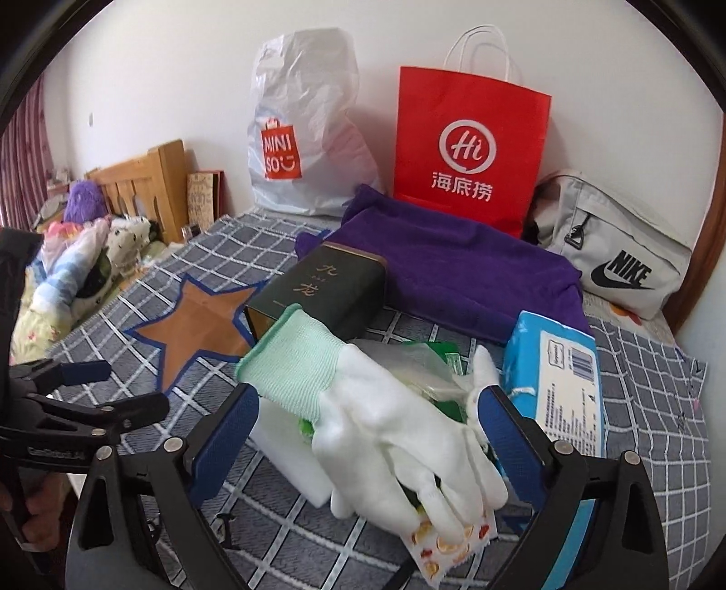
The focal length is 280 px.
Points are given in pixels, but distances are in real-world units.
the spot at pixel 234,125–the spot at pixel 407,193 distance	54.4 cm
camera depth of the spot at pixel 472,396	14.9 cm
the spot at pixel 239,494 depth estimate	15.1 cm
